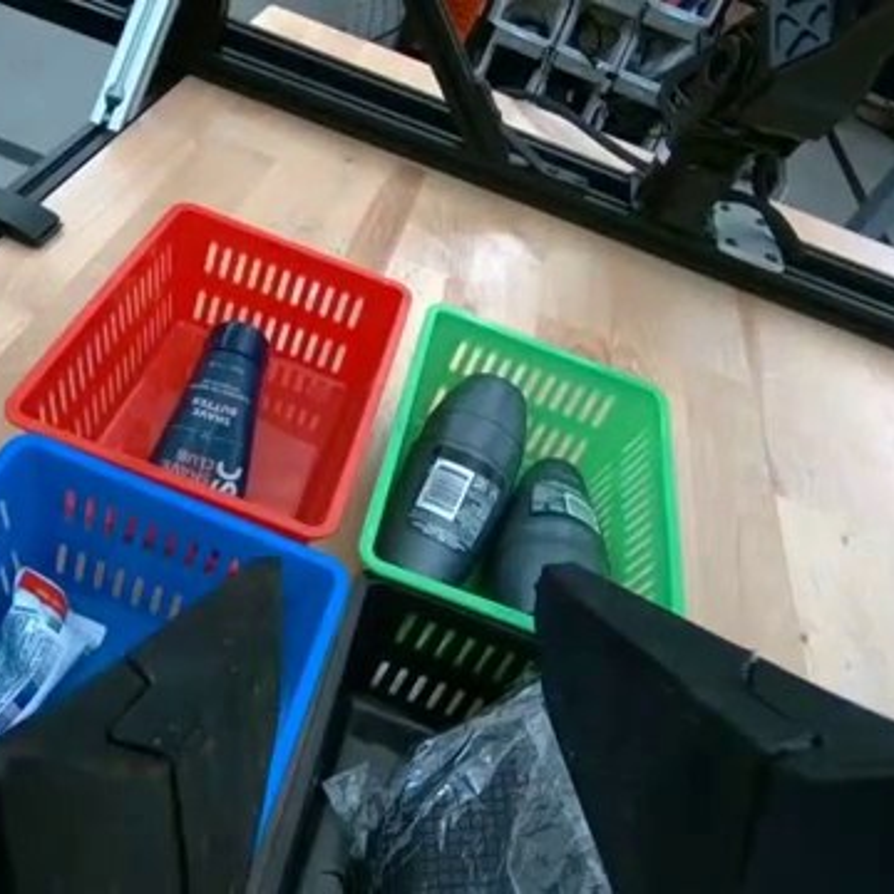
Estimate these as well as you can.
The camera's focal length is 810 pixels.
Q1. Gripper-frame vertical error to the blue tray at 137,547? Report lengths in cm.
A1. 6.7 centimeters down.

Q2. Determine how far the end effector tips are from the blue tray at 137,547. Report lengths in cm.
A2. Approximately 17.0 centimeters.

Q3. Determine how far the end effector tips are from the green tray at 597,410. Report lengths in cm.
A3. Approximately 28.0 centimeters.

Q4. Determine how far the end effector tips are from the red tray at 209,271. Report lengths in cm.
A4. Approximately 28.7 centimeters.

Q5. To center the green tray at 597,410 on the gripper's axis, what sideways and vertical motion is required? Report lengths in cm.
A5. 11.0 centimeters right, 5.6 centimeters down.

